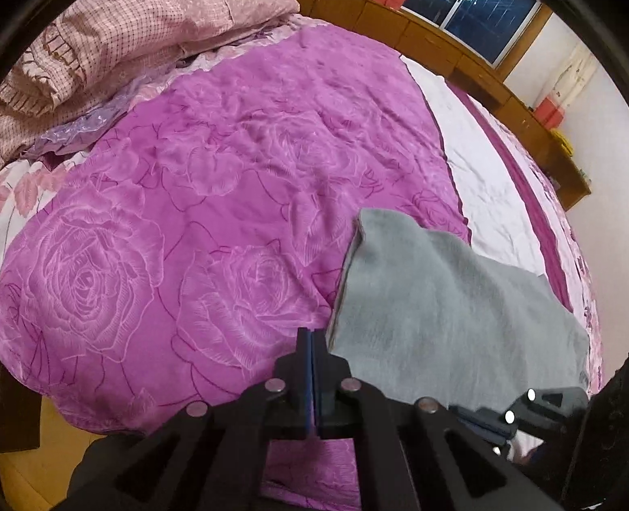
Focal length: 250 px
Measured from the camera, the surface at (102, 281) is 96 mm away.
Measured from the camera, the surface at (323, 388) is 77 mm away.
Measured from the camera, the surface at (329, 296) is 149 mm away.
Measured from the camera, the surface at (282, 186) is 181 mm away.
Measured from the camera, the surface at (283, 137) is 206 mm away.
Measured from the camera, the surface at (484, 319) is 165 mm away.
